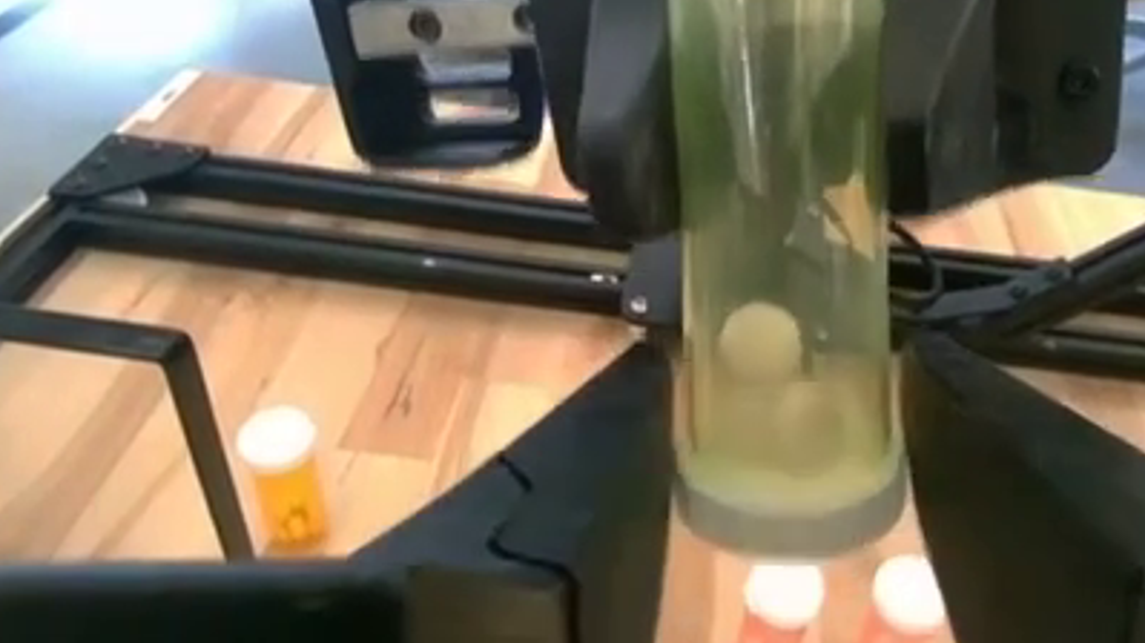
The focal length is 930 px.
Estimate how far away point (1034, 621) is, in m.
0.073
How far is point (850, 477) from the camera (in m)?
0.101
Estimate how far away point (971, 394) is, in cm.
8.7
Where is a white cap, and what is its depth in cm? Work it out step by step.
Pixel: (905, 592)
Edges: (909, 555), (909, 632)
Size in pixels = 632 - 555 = 77 px
Actual size ≈ 2.6 cm
Distance = focal length × actual size / size in pixels = 930 × 2.6 / 77 = 31.4 cm
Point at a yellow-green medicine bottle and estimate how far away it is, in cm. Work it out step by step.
Pixel: (790, 440)
Edges: (684, 241), (885, 232)
Size in pixels = √((885 - 684)² + (241 - 232)²) = 201 px
Actual size ≈ 2.1 cm
Distance = focal length × actual size / size in pixels = 930 × 2.1 / 201 = 9.7 cm
